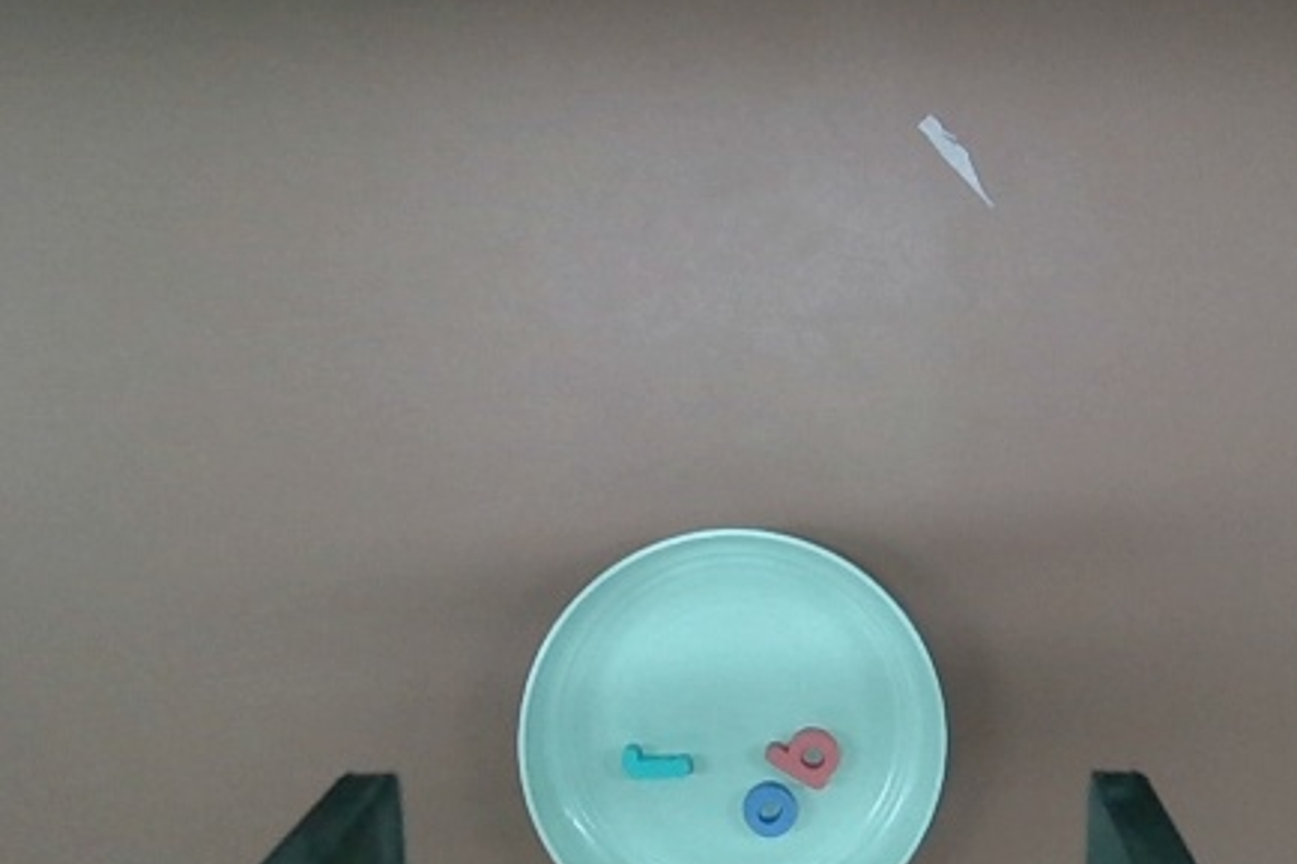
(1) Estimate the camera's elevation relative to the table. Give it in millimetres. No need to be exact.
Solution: 561 mm
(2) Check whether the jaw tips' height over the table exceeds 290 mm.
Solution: yep
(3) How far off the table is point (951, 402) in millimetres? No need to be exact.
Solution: 0 mm
